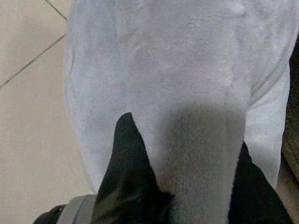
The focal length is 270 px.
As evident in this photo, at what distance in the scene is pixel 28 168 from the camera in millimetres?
476

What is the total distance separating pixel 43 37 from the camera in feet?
1.830

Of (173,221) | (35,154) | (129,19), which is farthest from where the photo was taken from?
(35,154)

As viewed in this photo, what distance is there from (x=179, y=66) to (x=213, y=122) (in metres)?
0.016

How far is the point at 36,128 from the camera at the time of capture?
497mm

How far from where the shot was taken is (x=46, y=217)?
0.666 feet

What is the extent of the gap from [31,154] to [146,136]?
47.1 cm

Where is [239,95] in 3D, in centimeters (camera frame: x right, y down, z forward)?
(2.2, -0.4, 6.5)

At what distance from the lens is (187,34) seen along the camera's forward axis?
0.068 meters

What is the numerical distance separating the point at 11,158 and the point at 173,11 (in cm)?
49.5

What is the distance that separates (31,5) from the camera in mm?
584

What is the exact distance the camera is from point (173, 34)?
0.228 ft

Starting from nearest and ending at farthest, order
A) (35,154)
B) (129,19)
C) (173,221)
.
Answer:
(173,221), (129,19), (35,154)

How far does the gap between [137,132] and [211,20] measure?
3.5 centimetres

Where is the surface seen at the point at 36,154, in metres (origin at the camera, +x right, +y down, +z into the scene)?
(-0.199, 0.076, 0.481)

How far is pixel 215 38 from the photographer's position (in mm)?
67

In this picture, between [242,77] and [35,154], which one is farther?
[35,154]

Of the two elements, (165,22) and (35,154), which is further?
(35,154)

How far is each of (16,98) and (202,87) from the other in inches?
20.99

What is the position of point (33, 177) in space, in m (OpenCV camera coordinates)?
(-0.200, 0.113, 0.470)

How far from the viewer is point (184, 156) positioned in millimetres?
58
